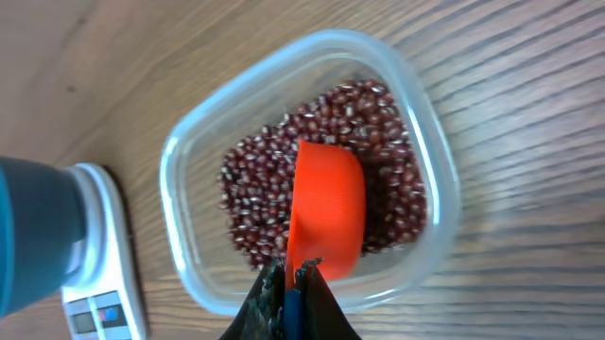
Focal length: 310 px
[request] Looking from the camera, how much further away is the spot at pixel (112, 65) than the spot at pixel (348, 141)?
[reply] 21.5 centimetres.
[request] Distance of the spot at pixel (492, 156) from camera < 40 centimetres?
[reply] Yes
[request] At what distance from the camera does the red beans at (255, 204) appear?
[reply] Estimated at 19.7 centimetres.
